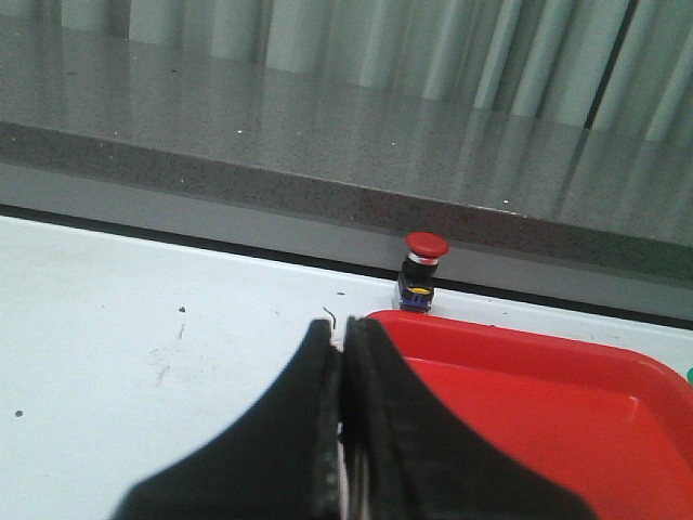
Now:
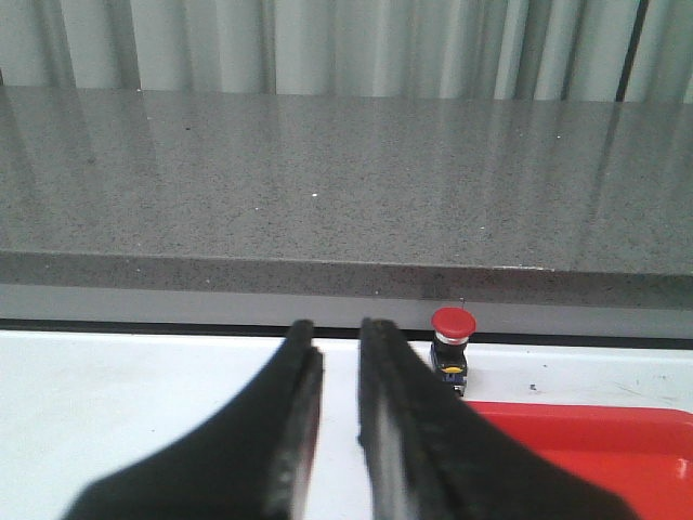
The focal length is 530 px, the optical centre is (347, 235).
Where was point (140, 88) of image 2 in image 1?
[127, 38]
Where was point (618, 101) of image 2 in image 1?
[587, 128]
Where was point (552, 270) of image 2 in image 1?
[524, 216]
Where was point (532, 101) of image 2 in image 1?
[508, 114]
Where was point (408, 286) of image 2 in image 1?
[384, 215]
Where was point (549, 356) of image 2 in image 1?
[510, 307]
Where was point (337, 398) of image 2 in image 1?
[299, 308]
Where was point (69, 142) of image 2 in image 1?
[50, 58]
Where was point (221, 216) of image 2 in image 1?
[202, 130]
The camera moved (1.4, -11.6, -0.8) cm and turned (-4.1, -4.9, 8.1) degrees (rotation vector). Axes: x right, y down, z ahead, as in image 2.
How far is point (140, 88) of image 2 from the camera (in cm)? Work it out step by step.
In image 1: (127, 38)
Lens distortion: small
With the camera's turn undone = (127, 38) rotated by (4.1, 4.9, -8.1) degrees = (146, 31)
Parallax in y = 31 - 88 = -57 px
Pixels from centre = 31 - 235 = -204 px
Depth = (focal length · move down - pixels from centre · move ahead) / parallax = (530 · (-11.6) - (-204) · (-0.8)) / (-57) = (-6148 - 163.2) / (-57) = -6311.2 / (-57) = 110.7 cm
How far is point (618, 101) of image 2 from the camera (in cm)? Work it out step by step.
In image 1: (587, 128)
Lens distortion: small
With the camera's turn undone = (587, 128) rotated by (4.1, 4.9, -8.1) degrees = (628, 44)
Parallax in y = 44 - 101 = -57 px
Pixels from centre = 44 - 235 = -191 px
Depth = (focal length · move down - pixels from centre · move ahead) / parallax = (530 · (-11.6) - (-191) · (-0.8)) / (-57) = (-6148 - 152.8) / (-57) = -6300.8 / (-57) = 110.5 cm
